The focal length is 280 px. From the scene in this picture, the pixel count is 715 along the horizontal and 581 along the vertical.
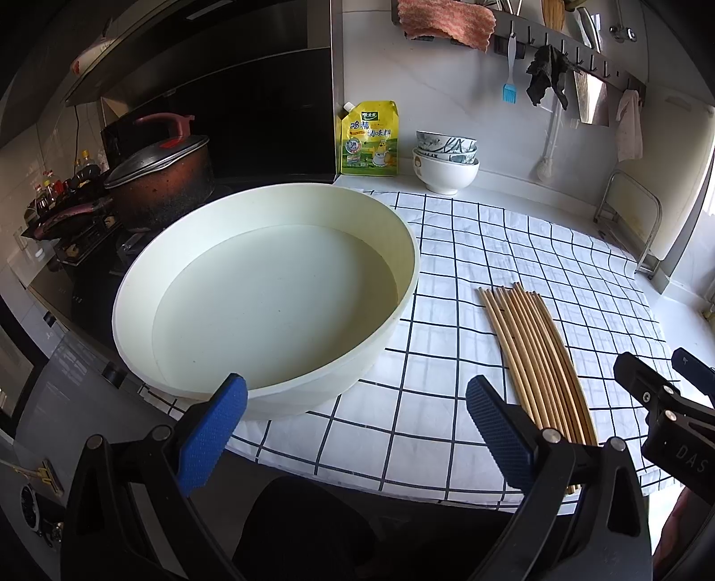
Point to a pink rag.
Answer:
(447, 22)

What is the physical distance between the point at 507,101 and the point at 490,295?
41.5cm

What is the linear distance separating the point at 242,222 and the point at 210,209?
0.05 metres

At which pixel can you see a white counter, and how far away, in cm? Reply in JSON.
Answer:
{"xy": [513, 188], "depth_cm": 53.8}

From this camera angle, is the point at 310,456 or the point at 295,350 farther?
the point at 295,350

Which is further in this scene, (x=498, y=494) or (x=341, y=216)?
(x=341, y=216)

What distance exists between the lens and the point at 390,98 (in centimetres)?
48.0

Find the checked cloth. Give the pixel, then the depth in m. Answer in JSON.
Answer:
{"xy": [491, 250], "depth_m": 0.369}

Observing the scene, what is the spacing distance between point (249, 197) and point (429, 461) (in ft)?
1.19

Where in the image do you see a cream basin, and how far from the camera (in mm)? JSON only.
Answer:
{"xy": [267, 304], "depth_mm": 259}

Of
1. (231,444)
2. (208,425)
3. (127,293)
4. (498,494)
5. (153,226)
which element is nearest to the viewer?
(208,425)

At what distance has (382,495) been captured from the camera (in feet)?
0.51

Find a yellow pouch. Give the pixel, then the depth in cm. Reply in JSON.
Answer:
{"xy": [368, 138], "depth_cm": 53.7}

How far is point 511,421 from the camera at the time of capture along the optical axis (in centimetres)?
7.1

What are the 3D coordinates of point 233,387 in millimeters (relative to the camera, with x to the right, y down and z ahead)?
(-47, 33, 93)

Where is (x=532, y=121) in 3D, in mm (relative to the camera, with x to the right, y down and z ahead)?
(391, -398, 420)

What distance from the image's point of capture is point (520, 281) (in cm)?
32.2

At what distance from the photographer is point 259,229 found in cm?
35.8

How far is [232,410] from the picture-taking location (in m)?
0.09

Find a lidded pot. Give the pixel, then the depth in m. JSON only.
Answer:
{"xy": [163, 178], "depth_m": 0.285}

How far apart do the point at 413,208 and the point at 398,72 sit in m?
0.33

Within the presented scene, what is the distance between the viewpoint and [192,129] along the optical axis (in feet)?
1.68

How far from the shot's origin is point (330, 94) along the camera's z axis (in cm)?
43.1
